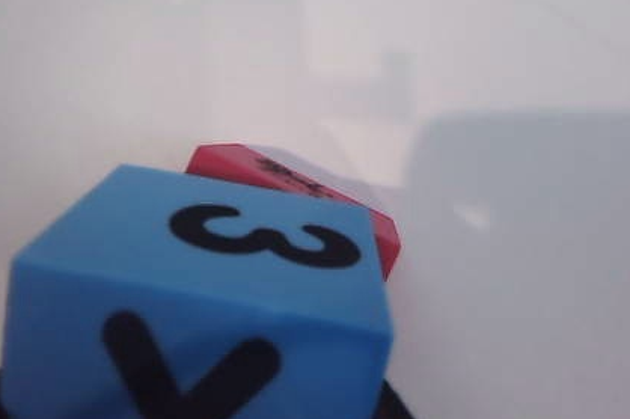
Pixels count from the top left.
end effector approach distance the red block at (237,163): 8 cm.
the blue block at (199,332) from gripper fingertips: 1 cm.
